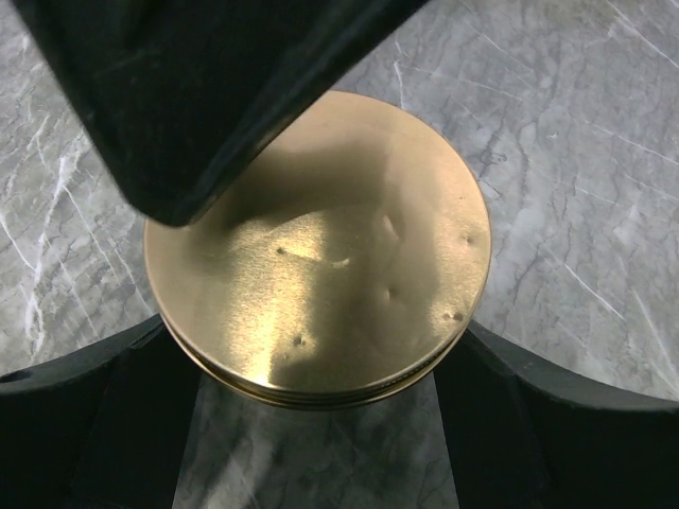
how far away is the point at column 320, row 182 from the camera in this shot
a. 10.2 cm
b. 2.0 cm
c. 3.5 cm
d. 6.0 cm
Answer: a.
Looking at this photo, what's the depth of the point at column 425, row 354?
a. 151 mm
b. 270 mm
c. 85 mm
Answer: c.
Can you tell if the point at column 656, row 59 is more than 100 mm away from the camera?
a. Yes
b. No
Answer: a.
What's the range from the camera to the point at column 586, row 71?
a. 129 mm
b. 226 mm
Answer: b.
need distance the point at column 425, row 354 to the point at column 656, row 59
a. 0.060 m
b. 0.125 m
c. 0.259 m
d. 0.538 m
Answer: c.
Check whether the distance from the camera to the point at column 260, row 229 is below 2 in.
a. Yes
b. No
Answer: b.
